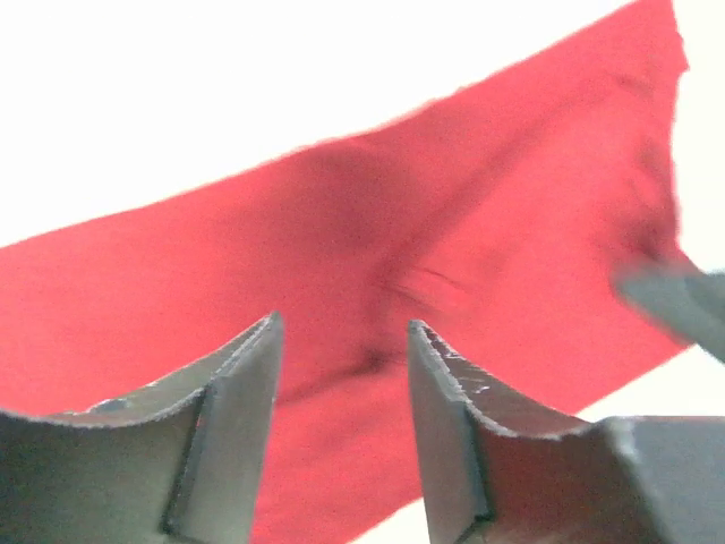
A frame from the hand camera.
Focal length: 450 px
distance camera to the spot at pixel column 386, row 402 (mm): 272
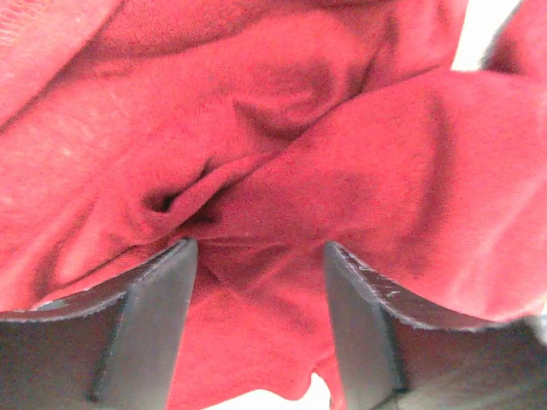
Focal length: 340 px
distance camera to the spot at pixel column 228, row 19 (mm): 130
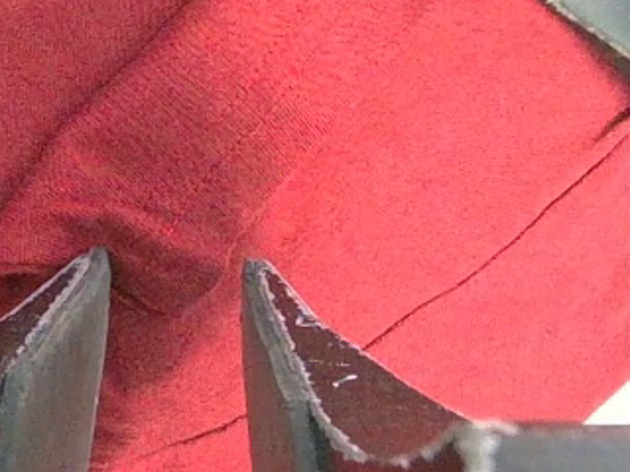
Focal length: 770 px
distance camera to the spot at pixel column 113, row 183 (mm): 139
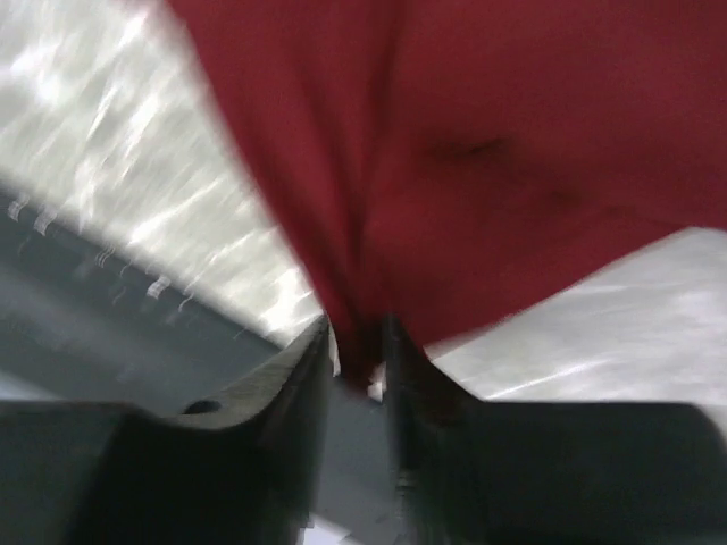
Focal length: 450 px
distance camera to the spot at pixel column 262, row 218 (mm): 179
